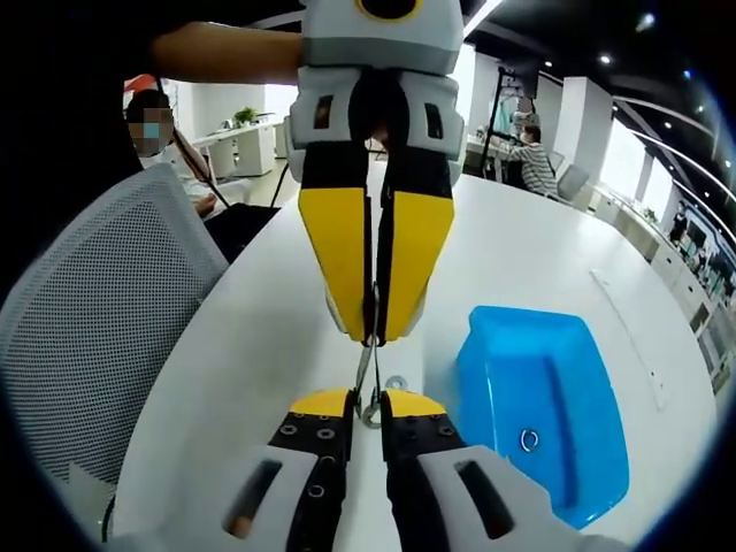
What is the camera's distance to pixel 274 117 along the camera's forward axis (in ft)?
10.62

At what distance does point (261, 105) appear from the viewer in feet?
9.56

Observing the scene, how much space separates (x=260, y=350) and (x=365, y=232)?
0.16m

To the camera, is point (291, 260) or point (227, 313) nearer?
point (227, 313)

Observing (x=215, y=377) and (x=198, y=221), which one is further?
(x=198, y=221)

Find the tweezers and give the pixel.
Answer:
(366, 366)

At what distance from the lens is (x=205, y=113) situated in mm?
2621

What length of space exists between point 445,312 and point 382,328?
0.17 m

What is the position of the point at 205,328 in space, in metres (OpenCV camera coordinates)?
(-0.154, 0.045, 0.187)

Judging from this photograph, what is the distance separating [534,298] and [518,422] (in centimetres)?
16.8

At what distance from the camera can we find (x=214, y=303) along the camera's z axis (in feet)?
0.69

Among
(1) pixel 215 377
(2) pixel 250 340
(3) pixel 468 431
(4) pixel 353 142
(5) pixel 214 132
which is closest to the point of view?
(4) pixel 353 142

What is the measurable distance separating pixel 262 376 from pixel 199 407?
0.06 meters

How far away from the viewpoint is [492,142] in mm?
1648

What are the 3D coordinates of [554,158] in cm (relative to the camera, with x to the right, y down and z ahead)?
(236.3, -156.4, 212.5)

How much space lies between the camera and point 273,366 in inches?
6.69

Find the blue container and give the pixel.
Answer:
(552, 368)

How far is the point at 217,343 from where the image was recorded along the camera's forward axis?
178 millimetres

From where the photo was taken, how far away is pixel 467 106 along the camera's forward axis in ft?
9.70
